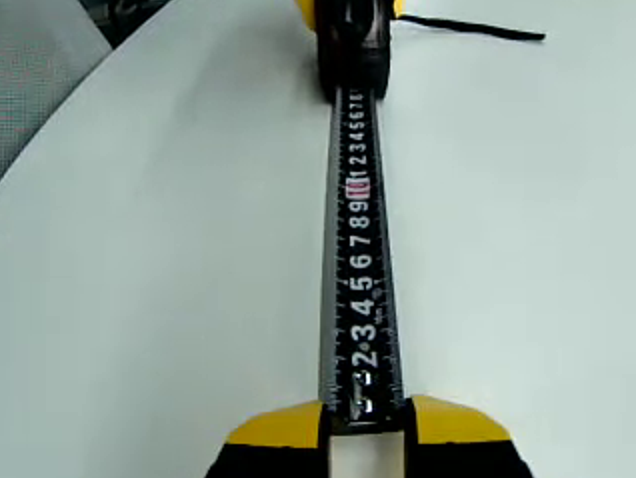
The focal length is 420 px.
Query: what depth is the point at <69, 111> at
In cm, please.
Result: 30.5 cm
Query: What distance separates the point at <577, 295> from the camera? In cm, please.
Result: 15.0 cm
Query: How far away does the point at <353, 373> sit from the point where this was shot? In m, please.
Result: 0.127 m
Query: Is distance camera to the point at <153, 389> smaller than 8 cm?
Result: no
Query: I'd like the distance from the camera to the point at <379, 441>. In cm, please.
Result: 12.3 cm
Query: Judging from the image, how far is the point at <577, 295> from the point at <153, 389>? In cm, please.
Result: 17.2 cm
